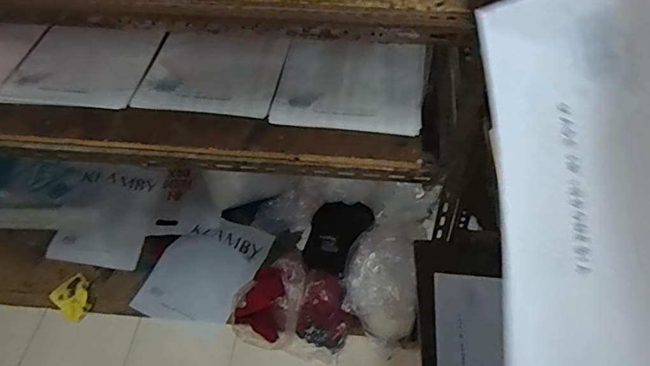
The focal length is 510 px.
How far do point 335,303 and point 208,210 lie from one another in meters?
0.607

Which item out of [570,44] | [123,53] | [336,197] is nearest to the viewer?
[570,44]

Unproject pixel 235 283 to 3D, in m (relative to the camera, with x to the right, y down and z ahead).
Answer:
(-0.287, 0.321, 1.632)

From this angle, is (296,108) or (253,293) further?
(253,293)

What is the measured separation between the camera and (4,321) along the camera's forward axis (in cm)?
166.7

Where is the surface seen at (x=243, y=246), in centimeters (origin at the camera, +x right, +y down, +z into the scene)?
(-27.2, 21.2, 170.8)

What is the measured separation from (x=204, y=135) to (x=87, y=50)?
1.581 feet

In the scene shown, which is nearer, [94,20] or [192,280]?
[94,20]

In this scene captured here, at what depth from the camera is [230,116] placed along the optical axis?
1.082 metres

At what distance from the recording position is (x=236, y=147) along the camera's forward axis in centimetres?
109.0

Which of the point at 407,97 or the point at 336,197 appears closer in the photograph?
the point at 407,97

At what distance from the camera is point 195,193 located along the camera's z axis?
187.5 cm

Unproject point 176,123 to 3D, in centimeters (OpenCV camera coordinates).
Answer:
(-31.4, -12.6, 108.1)

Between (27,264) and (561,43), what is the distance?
1855mm

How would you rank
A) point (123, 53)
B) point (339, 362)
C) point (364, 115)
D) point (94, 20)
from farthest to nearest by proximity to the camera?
point (339, 362), point (123, 53), point (364, 115), point (94, 20)

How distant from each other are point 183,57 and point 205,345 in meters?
0.860

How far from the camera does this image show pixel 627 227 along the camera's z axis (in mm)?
328

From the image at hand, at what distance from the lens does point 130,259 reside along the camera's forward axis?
1928mm

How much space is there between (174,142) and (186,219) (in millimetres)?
796

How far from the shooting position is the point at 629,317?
306 mm

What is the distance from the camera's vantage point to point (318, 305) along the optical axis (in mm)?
1499

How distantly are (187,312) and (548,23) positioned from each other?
1.470 metres

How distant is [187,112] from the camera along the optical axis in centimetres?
107.4
